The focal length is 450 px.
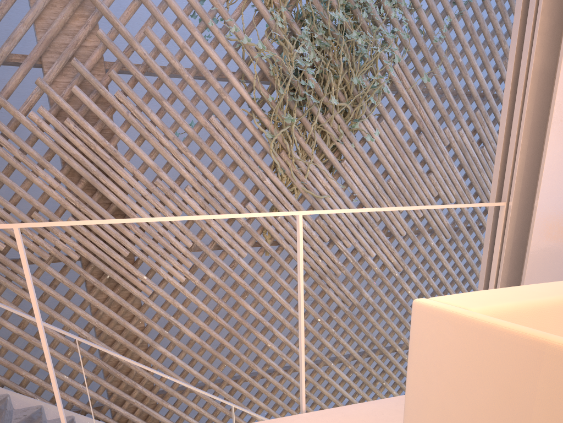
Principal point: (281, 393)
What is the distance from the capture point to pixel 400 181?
2675 mm

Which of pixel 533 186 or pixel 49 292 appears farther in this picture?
pixel 49 292

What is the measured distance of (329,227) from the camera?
264cm

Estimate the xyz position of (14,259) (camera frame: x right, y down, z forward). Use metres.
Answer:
(-1.23, -0.62, 2.08)

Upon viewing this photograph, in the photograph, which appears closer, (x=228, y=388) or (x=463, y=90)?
(x=463, y=90)

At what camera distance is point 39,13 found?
1.79 m

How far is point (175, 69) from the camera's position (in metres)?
2.01

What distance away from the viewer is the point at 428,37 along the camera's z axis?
8.25 feet

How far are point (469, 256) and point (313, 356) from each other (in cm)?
130

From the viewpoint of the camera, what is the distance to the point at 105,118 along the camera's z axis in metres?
1.95

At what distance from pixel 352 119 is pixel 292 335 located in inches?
47.5

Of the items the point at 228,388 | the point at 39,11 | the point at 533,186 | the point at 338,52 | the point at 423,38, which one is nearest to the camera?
the point at 533,186

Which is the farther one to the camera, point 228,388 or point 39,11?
point 228,388

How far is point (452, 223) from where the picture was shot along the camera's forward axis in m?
3.03

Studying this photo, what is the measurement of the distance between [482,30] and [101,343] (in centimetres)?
277

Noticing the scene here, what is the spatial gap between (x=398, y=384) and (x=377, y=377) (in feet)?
0.69

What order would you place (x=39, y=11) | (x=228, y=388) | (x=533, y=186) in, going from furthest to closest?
(x=228, y=388) > (x=39, y=11) > (x=533, y=186)

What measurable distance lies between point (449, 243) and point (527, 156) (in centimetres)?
208

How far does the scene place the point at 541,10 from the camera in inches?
39.1

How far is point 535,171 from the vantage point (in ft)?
3.72

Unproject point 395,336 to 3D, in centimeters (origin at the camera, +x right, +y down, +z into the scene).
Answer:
(117, -59, 466)

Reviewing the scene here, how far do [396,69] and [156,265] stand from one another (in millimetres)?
1674

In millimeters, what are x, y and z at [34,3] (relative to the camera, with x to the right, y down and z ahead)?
(-970, -1534, 1779)
